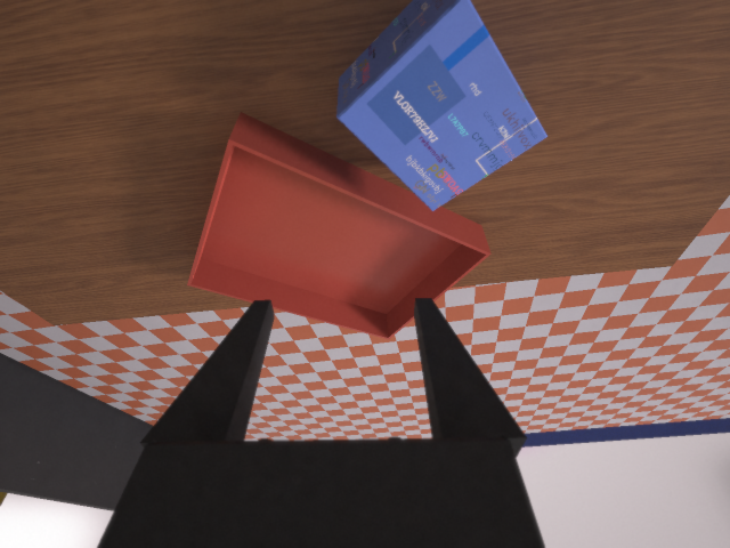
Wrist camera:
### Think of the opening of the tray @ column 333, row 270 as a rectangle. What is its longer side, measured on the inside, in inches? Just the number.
6.8

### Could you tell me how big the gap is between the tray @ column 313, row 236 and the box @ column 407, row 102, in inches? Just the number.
0.8

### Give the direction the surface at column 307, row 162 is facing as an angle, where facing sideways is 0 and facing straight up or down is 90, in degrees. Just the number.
0

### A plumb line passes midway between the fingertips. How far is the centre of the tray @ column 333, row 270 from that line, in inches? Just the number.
2.5

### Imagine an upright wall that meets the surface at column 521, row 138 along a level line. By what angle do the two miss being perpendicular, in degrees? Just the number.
0

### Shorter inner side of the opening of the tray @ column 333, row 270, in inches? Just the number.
5.0

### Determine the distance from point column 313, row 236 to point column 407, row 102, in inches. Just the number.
5.4

